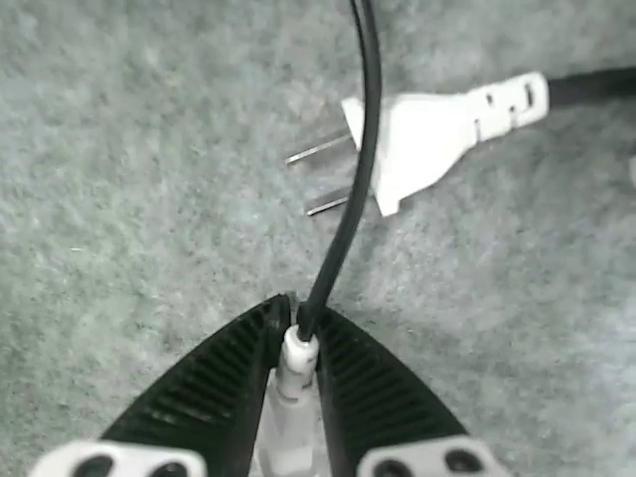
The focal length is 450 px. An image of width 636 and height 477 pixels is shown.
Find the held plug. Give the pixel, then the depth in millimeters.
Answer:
(295, 350), 109 millimeters

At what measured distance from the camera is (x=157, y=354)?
14.3cm

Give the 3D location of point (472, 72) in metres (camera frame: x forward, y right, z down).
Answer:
(0.093, 0.030, -0.034)

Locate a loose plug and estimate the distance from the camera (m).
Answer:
(437, 130), 0.090 m

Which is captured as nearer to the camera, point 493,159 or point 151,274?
point 493,159

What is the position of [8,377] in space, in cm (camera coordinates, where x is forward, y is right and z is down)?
(15.6, -11.2, 4.8)

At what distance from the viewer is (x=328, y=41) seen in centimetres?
9.3

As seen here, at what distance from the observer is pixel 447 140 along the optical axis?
3.59 inches

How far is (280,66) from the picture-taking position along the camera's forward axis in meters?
0.10

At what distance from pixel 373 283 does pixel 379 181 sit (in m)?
0.03

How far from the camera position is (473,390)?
135 mm

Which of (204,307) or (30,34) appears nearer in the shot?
(30,34)

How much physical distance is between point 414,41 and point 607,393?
0.11m

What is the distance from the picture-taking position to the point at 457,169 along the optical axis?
10.3cm

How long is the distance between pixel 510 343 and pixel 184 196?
0.10 m

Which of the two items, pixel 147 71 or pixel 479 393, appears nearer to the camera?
pixel 147 71

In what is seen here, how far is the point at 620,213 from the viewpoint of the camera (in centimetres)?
10.4

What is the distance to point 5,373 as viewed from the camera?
155mm

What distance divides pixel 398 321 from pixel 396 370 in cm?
2.8
